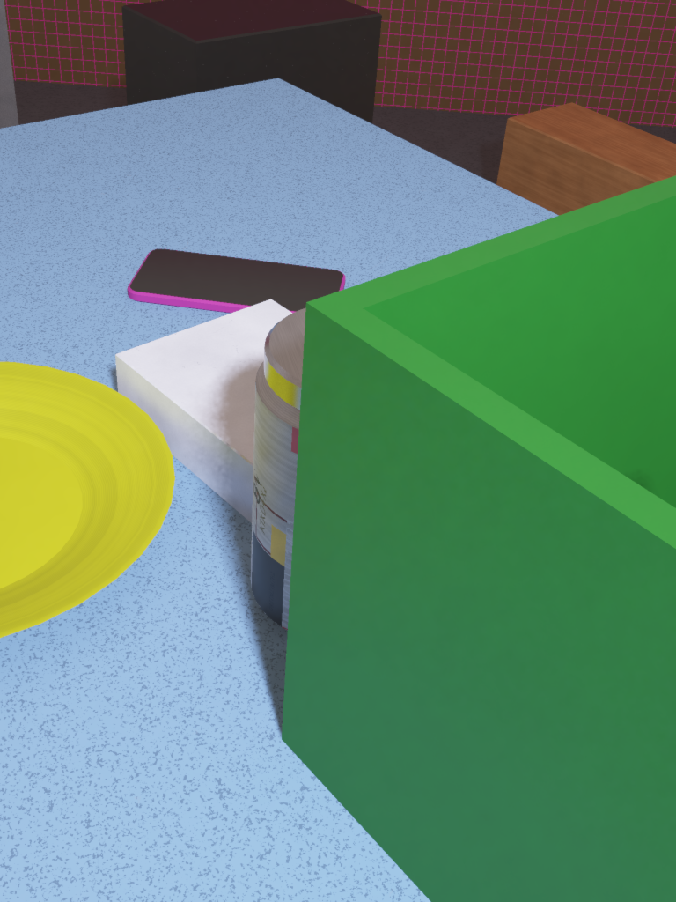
The phone at 228,282 lies at roughly 77.5 cm from the camera.
The surface at 414,4 has a depth from the camera of 354.9 cm.
The 3D distance between the surface at 413,151 and the surface at 245,517 comes to 58.3 cm.
Along the camera's viewing axis, the surface at 413,151 is 103.5 cm out.
The camera is separated from the surface at 444,717 by 34.9 cm.
Straight-line distance, the surface at 327,367 to the phone at 228,282: 46.2 cm.
